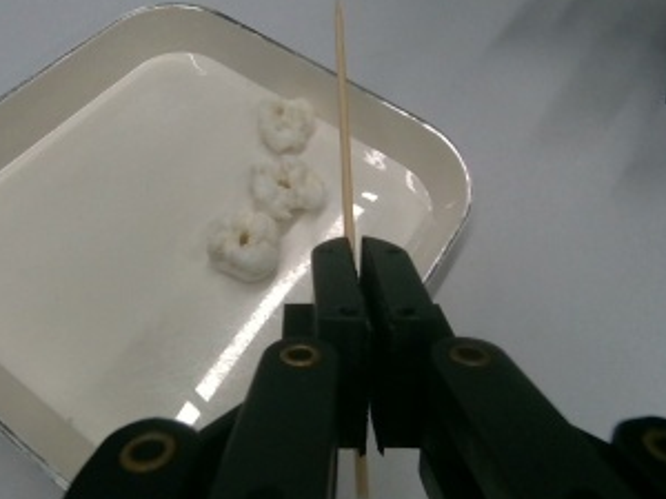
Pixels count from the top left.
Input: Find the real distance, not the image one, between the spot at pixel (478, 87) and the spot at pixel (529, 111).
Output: approximately 2.4 centimetres
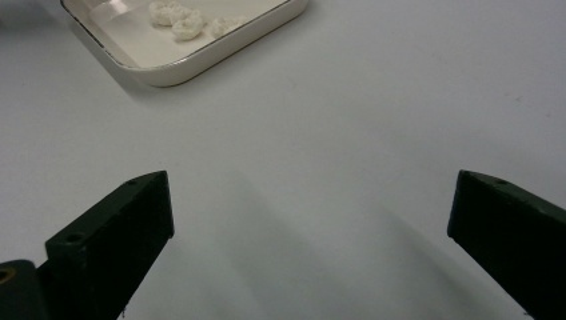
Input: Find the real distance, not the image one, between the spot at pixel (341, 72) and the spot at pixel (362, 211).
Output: approximately 8.9 centimetres
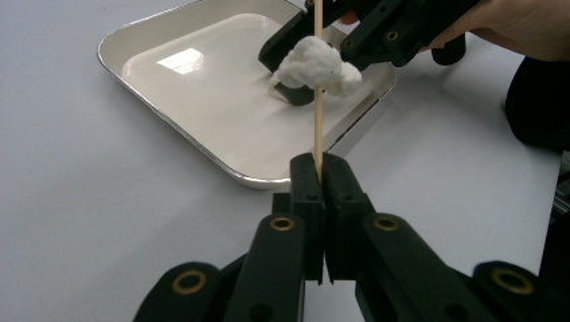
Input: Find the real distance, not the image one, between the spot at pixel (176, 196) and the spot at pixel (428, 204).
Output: approximately 13.6 centimetres
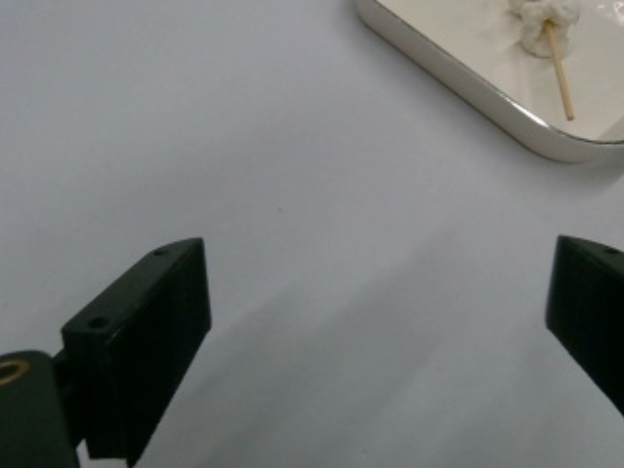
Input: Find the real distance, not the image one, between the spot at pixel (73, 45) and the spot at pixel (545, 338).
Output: approximately 21.6 centimetres
